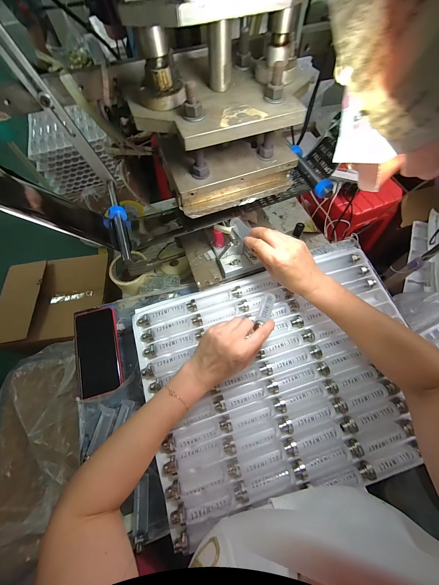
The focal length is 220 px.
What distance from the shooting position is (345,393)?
0.329 m

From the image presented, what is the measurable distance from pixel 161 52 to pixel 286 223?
47.6 centimetres

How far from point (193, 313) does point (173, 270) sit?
0.679ft

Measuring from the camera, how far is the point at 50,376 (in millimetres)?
706

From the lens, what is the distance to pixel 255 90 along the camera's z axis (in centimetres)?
25.8

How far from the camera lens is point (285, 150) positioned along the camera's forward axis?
309 mm

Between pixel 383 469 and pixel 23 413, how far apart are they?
84.7cm

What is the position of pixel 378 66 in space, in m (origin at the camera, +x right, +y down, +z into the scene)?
(0.062, -0.088, 0.086)

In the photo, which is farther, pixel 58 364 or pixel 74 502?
pixel 58 364

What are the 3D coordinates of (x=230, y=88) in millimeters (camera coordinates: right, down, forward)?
(13, -244, 263)

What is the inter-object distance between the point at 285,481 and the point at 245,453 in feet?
0.213

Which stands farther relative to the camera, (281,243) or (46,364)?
(46,364)

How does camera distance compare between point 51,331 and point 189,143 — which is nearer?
point 189,143

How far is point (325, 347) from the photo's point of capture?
352mm

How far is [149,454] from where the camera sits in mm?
276

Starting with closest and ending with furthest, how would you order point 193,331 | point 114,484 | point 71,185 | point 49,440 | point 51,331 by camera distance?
point 114,484
point 193,331
point 49,440
point 51,331
point 71,185

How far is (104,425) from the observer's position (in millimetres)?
371

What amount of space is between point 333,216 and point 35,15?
2.471m

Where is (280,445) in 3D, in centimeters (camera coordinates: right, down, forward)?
(8.6, 21.5, 30.9)

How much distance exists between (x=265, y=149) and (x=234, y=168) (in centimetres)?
4.7

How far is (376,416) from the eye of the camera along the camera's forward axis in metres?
0.316

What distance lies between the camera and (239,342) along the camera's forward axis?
0.913 feet

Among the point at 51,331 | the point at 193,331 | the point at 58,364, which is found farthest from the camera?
the point at 51,331
